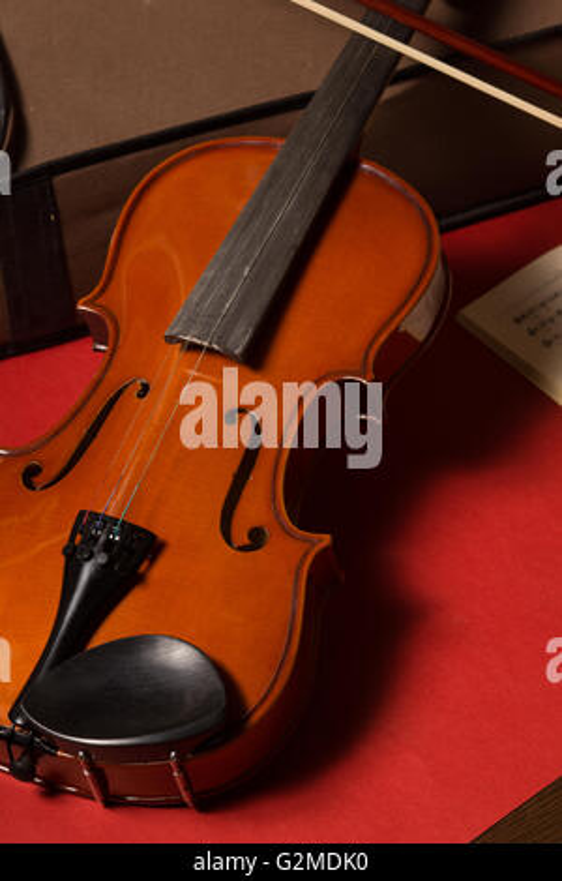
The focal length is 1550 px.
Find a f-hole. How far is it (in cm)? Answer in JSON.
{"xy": [238, 488], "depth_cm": 88.3}
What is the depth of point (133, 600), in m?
0.848
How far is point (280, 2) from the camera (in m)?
1.106
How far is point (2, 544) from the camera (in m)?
0.873
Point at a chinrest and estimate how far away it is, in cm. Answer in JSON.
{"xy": [128, 698], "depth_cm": 80.5}
